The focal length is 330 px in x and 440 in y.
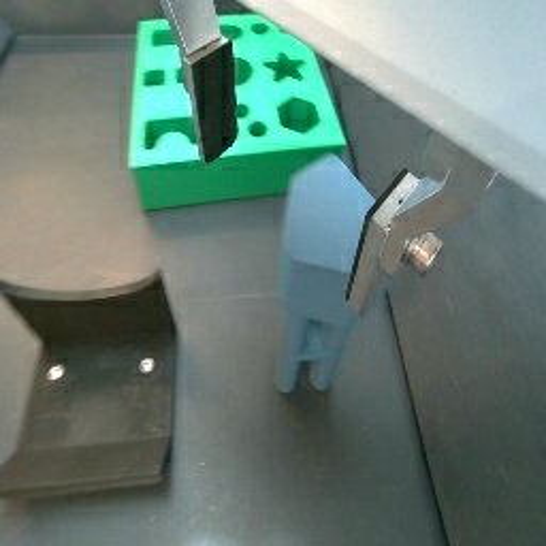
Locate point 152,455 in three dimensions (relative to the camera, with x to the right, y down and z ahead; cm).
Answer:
(-8.4, 10.1, 24.4)

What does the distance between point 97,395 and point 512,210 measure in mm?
360

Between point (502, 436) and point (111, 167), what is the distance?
0.436m

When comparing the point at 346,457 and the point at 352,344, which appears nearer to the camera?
the point at 346,457

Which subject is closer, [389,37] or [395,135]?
[389,37]

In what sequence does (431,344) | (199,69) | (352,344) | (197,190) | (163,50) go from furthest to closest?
(163,50)
(197,190)
(352,344)
(431,344)
(199,69)

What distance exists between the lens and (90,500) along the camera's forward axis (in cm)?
24.9

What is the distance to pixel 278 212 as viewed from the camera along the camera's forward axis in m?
0.384

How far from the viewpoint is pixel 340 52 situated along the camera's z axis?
75 mm

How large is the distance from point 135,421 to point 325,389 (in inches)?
6.33

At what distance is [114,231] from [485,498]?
378 millimetres

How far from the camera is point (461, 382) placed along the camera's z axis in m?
0.261

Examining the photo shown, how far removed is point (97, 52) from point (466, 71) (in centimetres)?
59.2

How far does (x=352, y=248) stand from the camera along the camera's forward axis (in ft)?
0.564

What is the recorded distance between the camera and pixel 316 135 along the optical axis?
369 millimetres

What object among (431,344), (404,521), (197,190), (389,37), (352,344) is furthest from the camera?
(197,190)

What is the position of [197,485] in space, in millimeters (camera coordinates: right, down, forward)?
(-54, 124, 257)

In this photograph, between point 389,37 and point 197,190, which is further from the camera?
point 197,190

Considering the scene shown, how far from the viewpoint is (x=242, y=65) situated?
438mm

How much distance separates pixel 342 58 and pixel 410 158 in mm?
316

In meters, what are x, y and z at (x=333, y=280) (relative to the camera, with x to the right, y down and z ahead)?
(0.035, 0.003, 0.172)

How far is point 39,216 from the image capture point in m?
0.367

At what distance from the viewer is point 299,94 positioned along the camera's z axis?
1.316ft
